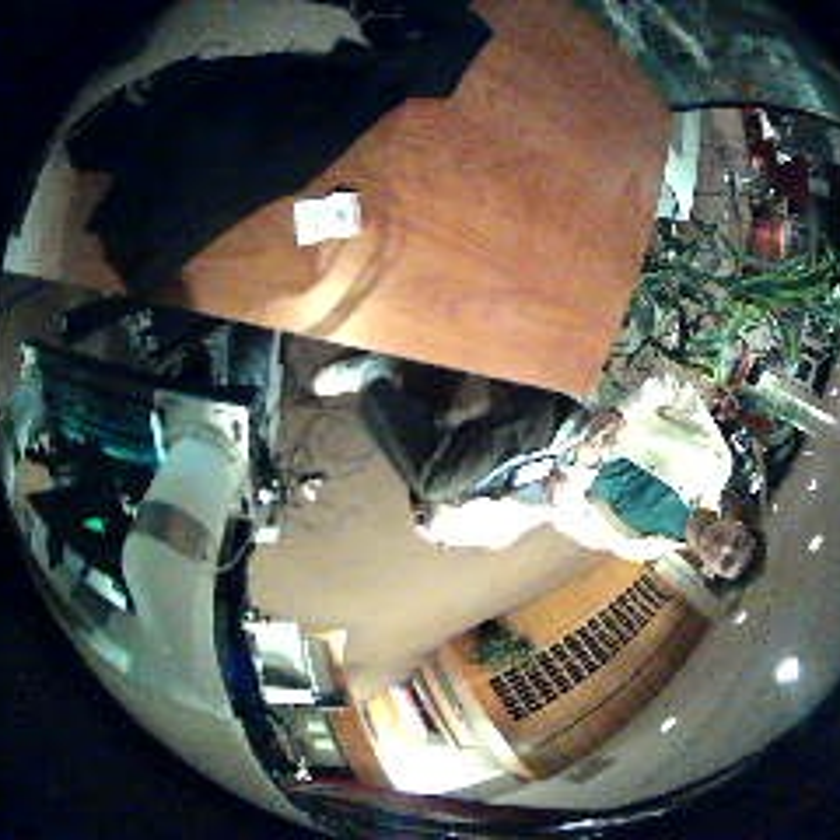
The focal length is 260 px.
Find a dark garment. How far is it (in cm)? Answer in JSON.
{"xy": [442, 463], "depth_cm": 62.4}
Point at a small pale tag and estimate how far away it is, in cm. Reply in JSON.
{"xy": [334, 218], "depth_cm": 18.0}
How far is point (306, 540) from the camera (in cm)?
115.8
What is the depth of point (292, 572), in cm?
119.1
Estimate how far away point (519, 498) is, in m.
0.623
